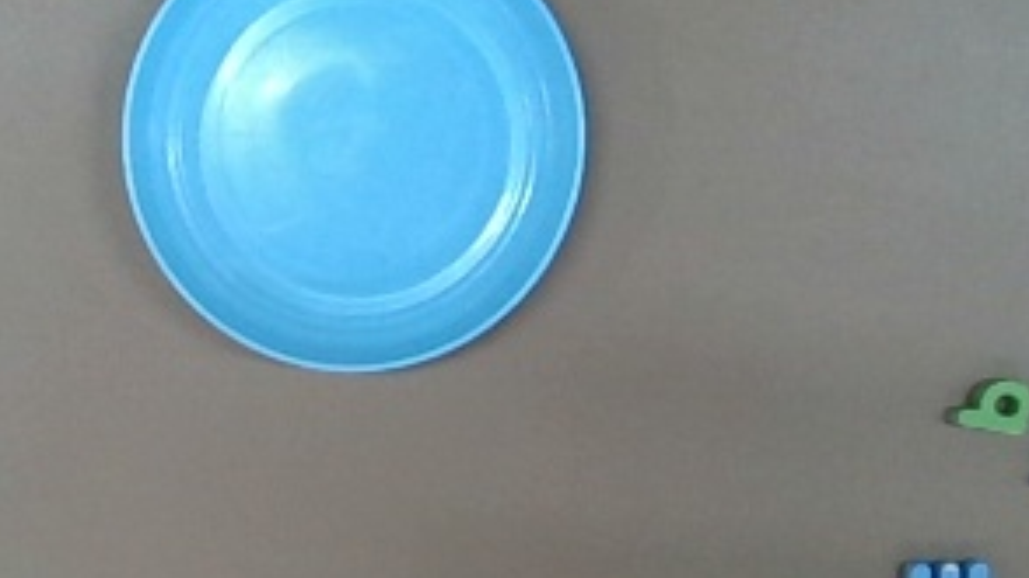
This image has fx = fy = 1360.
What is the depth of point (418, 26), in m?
0.59
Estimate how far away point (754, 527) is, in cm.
63.6
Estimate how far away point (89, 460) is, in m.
0.63
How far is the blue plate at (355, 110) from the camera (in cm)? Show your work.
Real span ≈ 19.8 cm
Edges: (124, 136), (582, 136)
Apparent span = 582 - 124 = 458 px
Depth = focal length · real span / apparent span = 1360 · 19.8 / 458 = 58.8 cm
